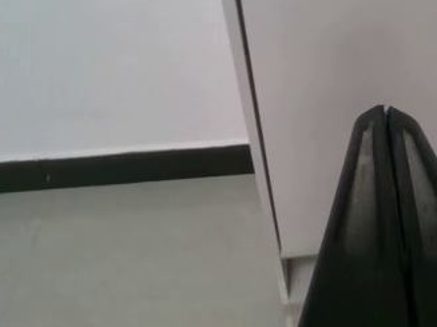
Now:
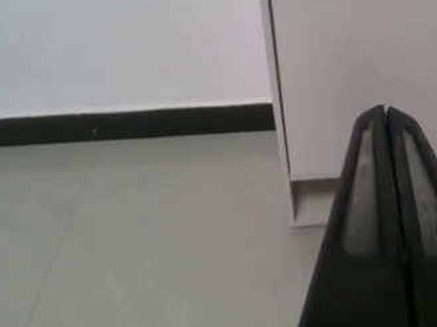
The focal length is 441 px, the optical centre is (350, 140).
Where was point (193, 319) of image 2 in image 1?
out of view
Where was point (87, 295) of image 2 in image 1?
out of view
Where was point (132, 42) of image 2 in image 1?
[85, 76]
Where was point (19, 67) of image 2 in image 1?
out of view
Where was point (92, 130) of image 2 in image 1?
[44, 177]
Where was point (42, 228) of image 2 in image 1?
out of view
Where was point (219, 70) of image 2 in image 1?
[195, 107]
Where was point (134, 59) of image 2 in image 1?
[89, 96]
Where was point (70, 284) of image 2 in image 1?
out of view
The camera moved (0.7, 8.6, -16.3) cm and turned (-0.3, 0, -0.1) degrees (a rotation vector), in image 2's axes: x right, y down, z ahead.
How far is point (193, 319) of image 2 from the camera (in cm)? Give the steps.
In image 1: out of view, so can't triangulate
Estimated depth ≈ 74.4 cm
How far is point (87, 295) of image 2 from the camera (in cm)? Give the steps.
In image 1: out of view, so can't triangulate
Estimated depth ≈ 76.4 cm
